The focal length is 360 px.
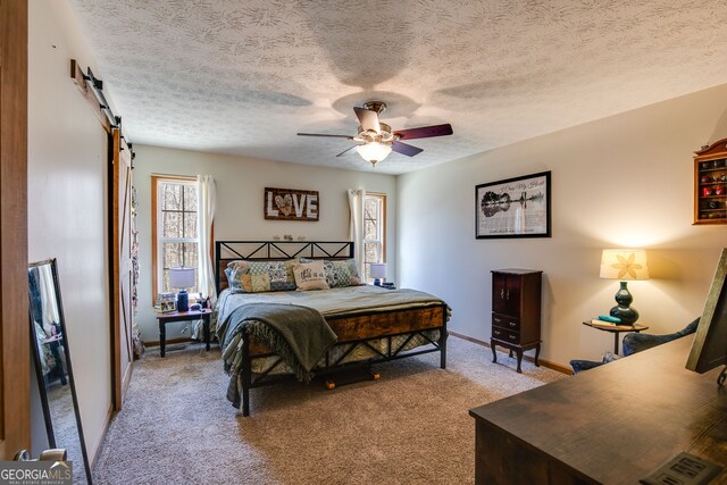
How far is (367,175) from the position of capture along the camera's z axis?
608 cm

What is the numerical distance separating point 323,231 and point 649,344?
4227 mm

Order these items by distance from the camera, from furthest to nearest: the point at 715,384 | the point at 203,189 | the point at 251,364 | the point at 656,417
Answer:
the point at 203,189
the point at 251,364
the point at 715,384
the point at 656,417

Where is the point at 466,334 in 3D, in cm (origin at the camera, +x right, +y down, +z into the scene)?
(143, 128, 495)

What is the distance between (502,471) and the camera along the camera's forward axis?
3.19 feet

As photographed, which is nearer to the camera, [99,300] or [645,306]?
[99,300]

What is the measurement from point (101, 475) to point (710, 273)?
4.38m

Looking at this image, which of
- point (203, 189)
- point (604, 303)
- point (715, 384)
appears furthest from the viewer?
point (203, 189)

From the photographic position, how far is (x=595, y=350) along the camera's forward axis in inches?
138

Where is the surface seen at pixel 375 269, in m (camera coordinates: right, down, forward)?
(0.19, 0.43, 5.59)

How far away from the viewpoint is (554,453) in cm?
86

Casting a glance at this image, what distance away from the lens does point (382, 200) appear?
634cm

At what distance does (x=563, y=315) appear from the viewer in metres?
3.78

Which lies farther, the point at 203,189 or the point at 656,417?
the point at 203,189

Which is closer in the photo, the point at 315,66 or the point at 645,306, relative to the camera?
the point at 315,66

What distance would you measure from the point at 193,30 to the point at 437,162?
3.94 meters

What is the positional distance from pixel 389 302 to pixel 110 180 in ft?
8.42

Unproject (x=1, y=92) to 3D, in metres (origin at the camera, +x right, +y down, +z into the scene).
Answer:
(-0.72, -0.30, 0.71)

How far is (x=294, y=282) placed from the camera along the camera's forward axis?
15.2 feet

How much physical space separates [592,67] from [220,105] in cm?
288

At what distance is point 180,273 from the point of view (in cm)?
423

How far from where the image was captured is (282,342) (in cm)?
288

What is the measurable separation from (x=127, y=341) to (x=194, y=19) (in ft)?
10.0
